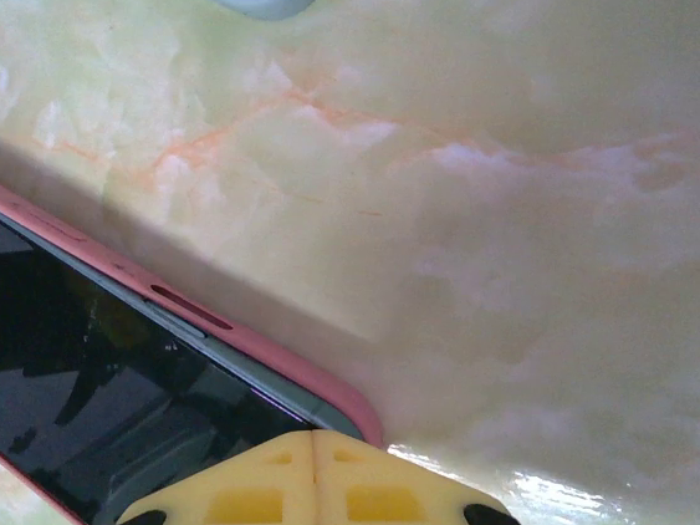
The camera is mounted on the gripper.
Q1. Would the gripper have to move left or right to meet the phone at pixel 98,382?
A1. left

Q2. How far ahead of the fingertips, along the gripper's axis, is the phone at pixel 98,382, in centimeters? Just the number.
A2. 2.5

